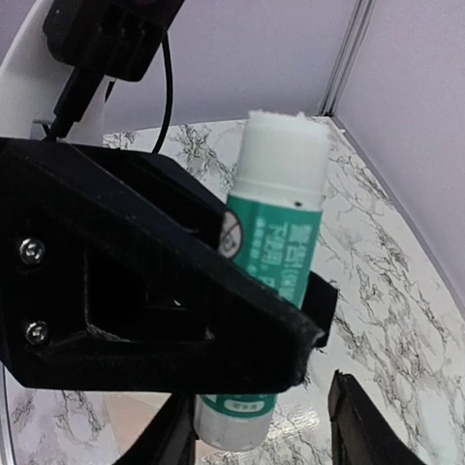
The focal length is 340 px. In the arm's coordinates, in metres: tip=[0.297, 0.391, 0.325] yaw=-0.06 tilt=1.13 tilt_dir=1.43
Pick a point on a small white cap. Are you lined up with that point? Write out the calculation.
Small white cap: at (285, 147)
Spot straight below the gripper: (256, 399)
Gap right in the picture ≈ -0.007 m (as if seen from straight overhead; perspective puts the point's pixel right of the landing spot)
Gap up in the picture ≈ 0.030 m
Picture right, in the arm's axes = (cos(yaw), sin(yaw)) = (cos(-0.06), sin(-0.06)) = (0.998, -0.060)
Picture up, in the arm's axes = (-sin(yaw), cos(yaw)) = (0.060, 0.998)
Move = gap right × picture right + gap up × picture up = -0.007 × (0.998, -0.060) + 0.030 × (0.060, 0.998) = (-0.005, 0.030) m
Target = tip + move = (0.297, 0.391) + (-0.005, 0.030) = (0.292, 0.421) m
Distance to move = √((-0.005)² + 0.030²) = 0.030 m
Lined up (within 0.02 m)? 0.030 ≥ 0.02, so no
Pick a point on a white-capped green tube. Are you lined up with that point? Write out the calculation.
White-capped green tube: at (272, 220)
Spot straight below the gripper: (256, 399)
Gap right in the picture ≈ -0.008 m (as if seen from straight overhead; perspective puts the point's pixel right of the landing spot)
Gap up in the picture ≈ 0.020 m
Picture right, in the arm's axes = (cos(yaw), sin(yaw)) = (cos(-0.06), sin(-0.06)) = (0.998, -0.060)
Picture up, in the arm's axes = (-sin(yaw), cos(yaw)) = (0.060, 0.998)
Move = gap right × picture right + gap up × picture up = -0.008 × (0.998, -0.060) + 0.020 × (0.060, 0.998) = (-0.007, 0.020) m
Target = tip + move = (0.297, 0.391) + (-0.007, 0.020) = (0.290, 0.411) m
Distance to move = √((-0.007)² + 0.020²) = 0.021 m
Lined up (within 0.02 m)? 0.021 ≥ 0.02, so no
